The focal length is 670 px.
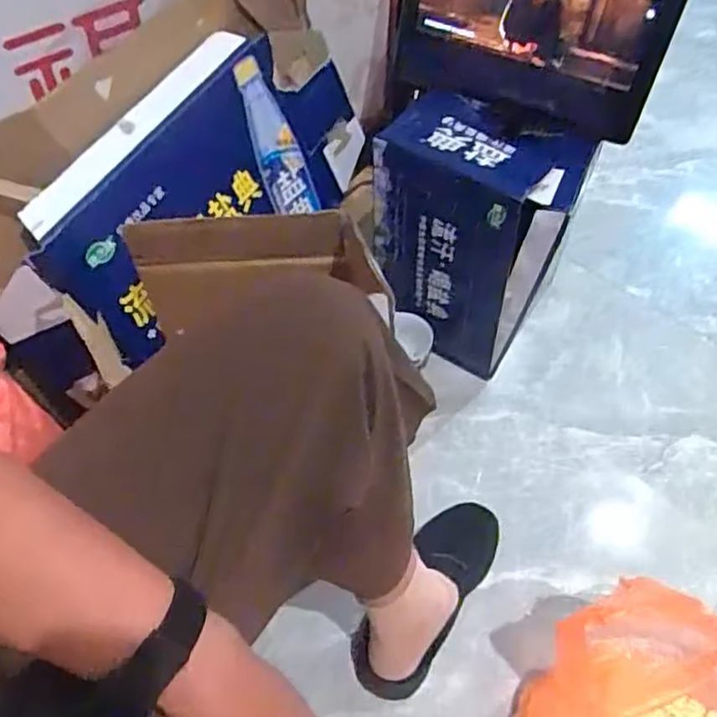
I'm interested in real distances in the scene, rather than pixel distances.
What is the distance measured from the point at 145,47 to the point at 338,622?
646mm

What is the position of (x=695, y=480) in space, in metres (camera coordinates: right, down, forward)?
(0.452, 0.163, 0.893)

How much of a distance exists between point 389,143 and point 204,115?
21.1 centimetres

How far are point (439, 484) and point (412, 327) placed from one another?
0.731ft

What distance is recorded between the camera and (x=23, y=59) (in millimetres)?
618

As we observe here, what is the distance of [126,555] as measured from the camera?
0.33 meters

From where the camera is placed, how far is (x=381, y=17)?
93.3 cm

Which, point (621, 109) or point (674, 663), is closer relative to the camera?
point (674, 663)

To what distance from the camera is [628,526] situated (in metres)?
0.84

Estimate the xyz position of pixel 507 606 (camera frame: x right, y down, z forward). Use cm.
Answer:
(17.3, 28.8, 77.4)

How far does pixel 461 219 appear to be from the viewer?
2.610 ft

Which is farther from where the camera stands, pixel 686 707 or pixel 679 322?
pixel 679 322

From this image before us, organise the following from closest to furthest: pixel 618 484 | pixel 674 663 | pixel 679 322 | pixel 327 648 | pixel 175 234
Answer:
pixel 175 234
pixel 674 663
pixel 327 648
pixel 618 484
pixel 679 322

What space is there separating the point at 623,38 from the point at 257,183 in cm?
45.0

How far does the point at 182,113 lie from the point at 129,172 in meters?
0.09

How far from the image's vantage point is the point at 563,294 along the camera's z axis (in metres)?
1.09

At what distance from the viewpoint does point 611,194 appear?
1.28m

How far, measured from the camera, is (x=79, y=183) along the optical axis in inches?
24.84

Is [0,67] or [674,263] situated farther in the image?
[674,263]

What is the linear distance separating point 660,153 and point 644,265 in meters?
0.37

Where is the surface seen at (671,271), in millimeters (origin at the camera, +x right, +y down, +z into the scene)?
(543, -150, 1154)

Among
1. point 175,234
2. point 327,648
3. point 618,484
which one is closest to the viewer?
point 175,234

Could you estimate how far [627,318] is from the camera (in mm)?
1074
